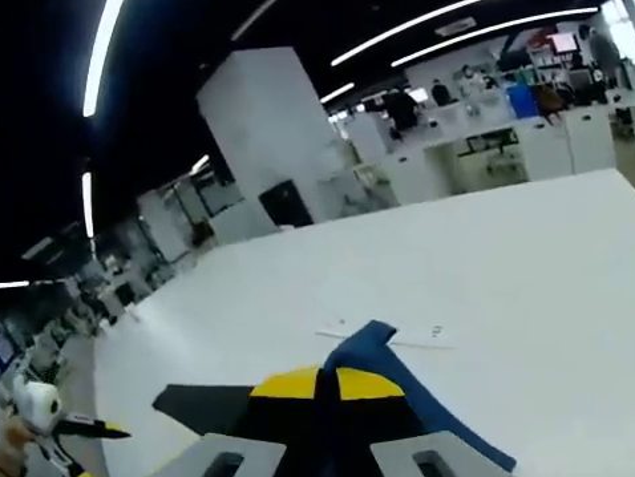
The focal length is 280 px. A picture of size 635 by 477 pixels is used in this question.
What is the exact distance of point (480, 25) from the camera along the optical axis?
3826 mm

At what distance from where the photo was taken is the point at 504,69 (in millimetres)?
3887

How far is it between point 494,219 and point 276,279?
678mm

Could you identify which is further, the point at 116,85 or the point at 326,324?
the point at 116,85

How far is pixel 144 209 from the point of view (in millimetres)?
5125

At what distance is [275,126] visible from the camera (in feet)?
9.72

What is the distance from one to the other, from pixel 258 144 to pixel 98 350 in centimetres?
263.2

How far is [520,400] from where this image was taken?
8.56 inches

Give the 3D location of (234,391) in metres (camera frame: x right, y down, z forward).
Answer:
(-0.164, 0.296, 0.474)

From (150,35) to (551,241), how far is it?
3.23 meters

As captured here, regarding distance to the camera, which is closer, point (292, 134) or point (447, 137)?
point (447, 137)

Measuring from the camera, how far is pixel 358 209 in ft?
9.62

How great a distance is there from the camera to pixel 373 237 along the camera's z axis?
2.832 ft

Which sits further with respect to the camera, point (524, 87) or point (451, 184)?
point (451, 184)

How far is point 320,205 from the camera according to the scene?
3.17m

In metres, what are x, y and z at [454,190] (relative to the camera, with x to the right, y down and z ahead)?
(1.396, -0.495, 2.599)

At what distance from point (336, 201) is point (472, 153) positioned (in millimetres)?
2624

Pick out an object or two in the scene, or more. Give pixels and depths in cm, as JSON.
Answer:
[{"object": "grey sleeve", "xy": [202, 400], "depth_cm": 47.8}]
